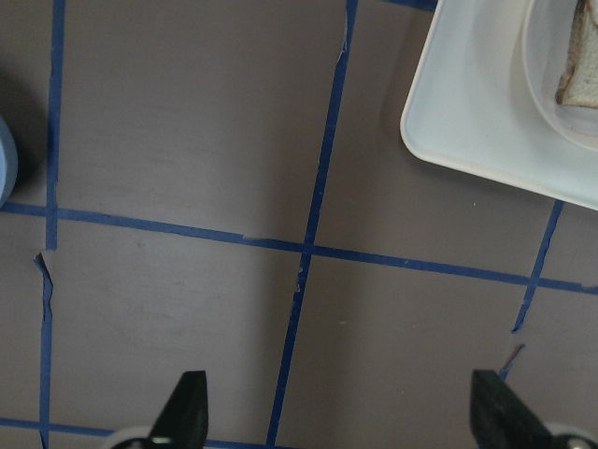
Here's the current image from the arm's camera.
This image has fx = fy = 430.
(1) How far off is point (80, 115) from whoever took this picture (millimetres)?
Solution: 380 mm
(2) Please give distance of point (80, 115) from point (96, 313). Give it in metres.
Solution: 0.190 m
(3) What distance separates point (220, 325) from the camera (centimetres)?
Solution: 44.0 cm
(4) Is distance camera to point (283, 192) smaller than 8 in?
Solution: No
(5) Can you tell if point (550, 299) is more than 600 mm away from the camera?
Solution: No
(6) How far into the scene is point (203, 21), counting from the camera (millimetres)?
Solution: 367 mm
